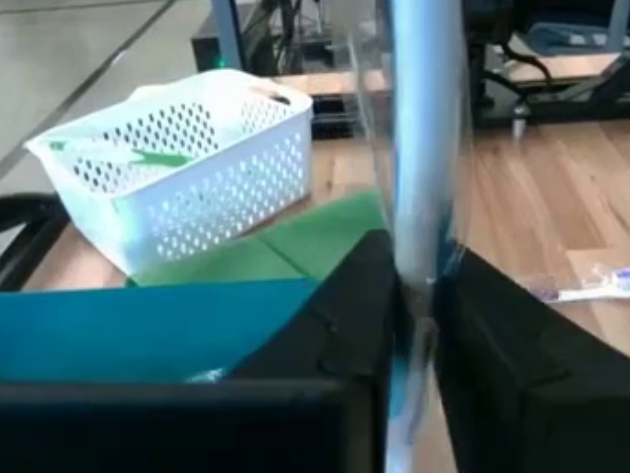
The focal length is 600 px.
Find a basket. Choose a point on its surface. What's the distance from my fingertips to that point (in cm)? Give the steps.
Where the fingertips would meet: pixel (412, 272), depth ~ 11.0 cm
Basket: pixel (156, 211), depth ~ 40.7 cm
Forward = object depth - fingertip depth = 40.7 - 11.0 = 29.7 cm
Right of the fingertips ~ -14.8 cm
Down from the fingertips ~ 1.1 cm
Distance = sqrt(forward**2 + right**2 + down**2) = sqrt(29.7**2 + (-14.8)**2 + 1.1**2) = 33.2 cm
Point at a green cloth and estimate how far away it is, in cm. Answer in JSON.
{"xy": [299, 248], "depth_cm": 44.6}
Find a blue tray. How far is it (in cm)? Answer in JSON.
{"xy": [152, 334], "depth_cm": 34.2}
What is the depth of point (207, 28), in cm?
224.8
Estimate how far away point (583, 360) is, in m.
0.06
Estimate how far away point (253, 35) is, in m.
1.98
